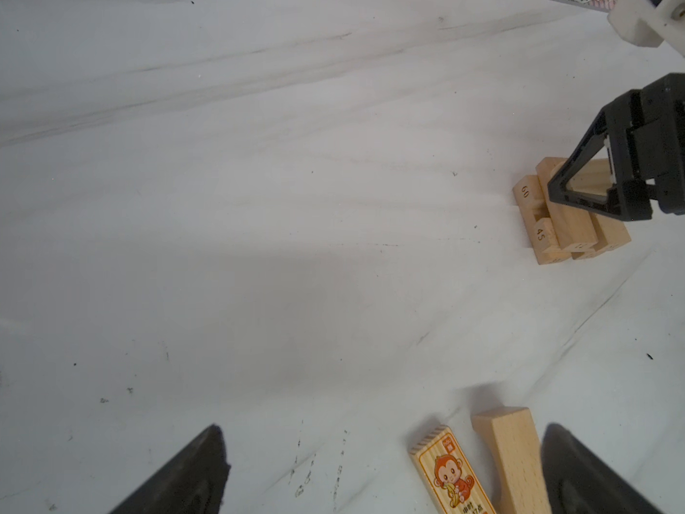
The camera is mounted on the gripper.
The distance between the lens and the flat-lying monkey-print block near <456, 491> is 19.2 cm.
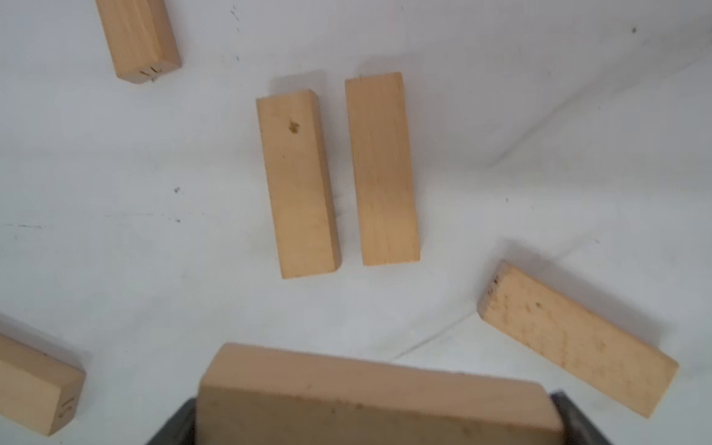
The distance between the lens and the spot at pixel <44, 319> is 22.0 cm.
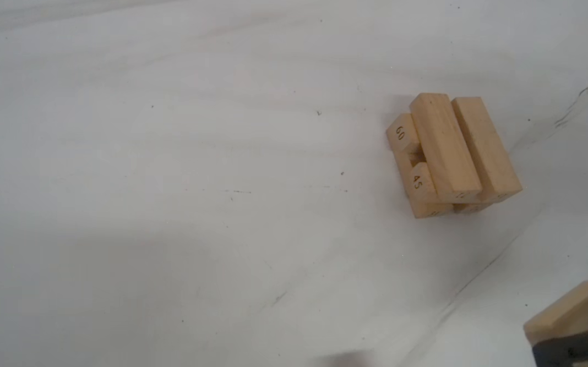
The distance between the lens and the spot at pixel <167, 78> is 27.8 cm.
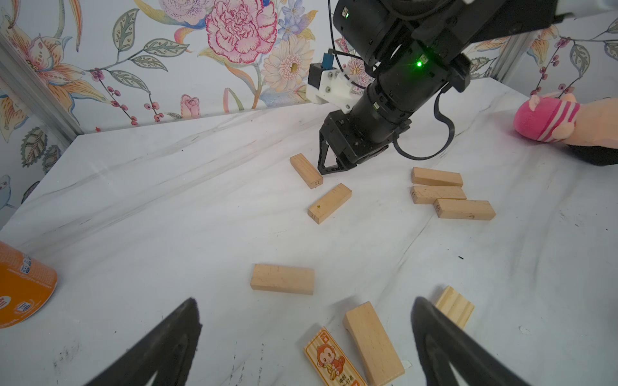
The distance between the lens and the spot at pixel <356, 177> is 39.0 cm.
